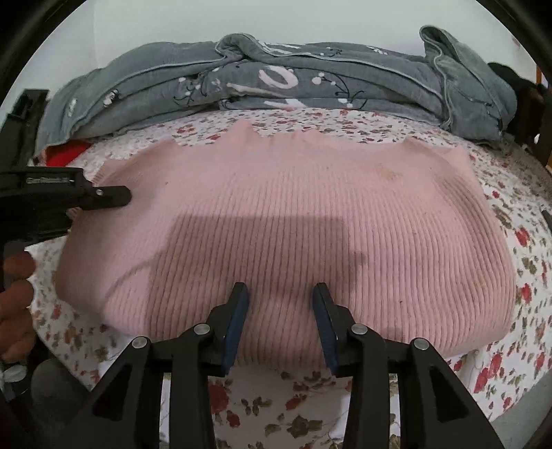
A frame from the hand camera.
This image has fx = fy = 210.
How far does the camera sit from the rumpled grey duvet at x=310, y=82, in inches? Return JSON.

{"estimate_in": 16.2}

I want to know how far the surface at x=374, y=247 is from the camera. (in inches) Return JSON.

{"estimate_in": 4.7}

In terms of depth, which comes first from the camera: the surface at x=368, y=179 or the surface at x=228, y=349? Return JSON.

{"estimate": "surface at x=228, y=349"}

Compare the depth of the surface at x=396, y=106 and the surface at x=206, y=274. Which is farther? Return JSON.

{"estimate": "surface at x=396, y=106"}

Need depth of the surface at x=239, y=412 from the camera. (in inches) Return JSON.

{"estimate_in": 3.7}

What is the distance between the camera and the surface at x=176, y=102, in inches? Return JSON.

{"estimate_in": 18.1}

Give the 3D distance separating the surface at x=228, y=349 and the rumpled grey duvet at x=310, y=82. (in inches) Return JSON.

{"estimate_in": 21.2}

